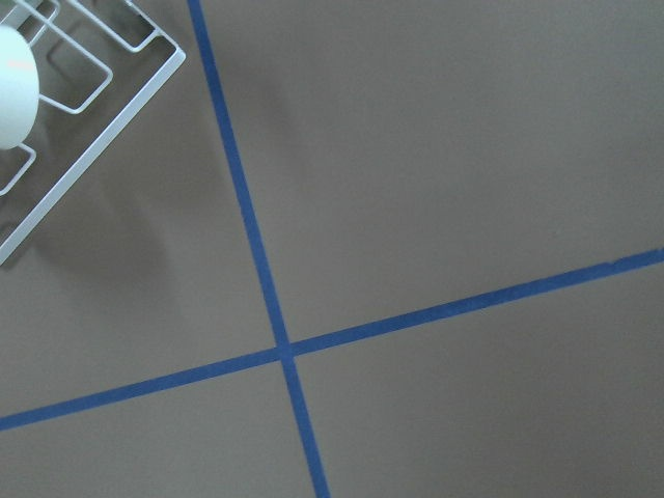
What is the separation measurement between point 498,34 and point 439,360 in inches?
9.31

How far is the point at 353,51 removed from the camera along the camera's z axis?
1.175 feet

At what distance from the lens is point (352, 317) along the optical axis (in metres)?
0.34

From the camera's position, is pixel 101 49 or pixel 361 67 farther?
pixel 101 49

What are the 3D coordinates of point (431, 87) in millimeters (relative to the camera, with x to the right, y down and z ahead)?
(71, -119, 350)

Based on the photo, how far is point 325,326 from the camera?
34.6 cm

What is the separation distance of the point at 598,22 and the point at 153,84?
330 mm

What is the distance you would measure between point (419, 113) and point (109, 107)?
0.24 meters

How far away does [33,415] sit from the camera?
0.37m

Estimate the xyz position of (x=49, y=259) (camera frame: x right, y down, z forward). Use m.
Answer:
(-0.219, 0.006, 0.373)

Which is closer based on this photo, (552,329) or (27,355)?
(552,329)

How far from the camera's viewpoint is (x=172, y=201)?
365 mm

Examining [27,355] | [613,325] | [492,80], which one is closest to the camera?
[613,325]

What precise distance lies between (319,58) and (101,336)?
26.5cm

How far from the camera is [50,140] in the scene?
380mm

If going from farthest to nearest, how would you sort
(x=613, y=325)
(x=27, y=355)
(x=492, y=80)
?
(x=27, y=355) → (x=492, y=80) → (x=613, y=325)

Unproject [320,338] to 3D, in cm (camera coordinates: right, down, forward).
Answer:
(-0.9, 6.2, 34.5)

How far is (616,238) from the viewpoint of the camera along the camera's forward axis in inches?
12.90

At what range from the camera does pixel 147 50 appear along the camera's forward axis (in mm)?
376

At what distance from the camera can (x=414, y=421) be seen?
0.33m

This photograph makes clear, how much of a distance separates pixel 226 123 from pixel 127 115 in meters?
0.08

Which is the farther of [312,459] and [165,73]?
[165,73]

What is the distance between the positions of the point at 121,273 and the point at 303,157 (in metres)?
0.16
